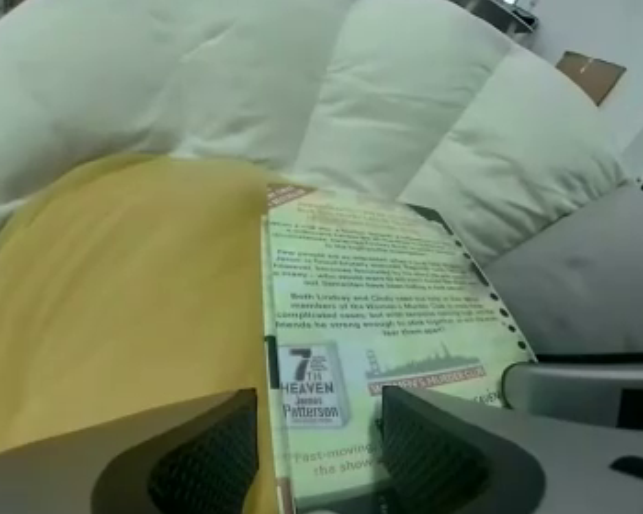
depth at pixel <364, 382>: 111 mm
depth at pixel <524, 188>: 256 mm
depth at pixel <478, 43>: 292 mm
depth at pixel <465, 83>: 294 mm
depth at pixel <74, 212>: 159 mm
